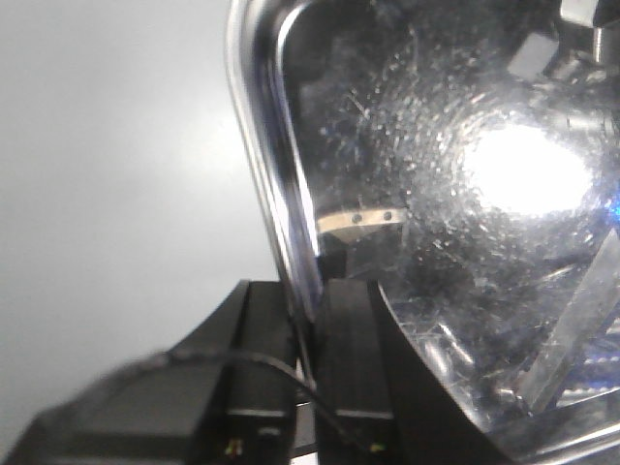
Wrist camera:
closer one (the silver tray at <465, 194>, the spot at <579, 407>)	The silver tray at <465, 194>
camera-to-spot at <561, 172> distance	163 millimetres
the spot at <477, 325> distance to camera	175 millimetres
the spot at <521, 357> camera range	182 millimetres
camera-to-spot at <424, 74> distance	151 millimetres
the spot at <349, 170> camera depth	154 millimetres
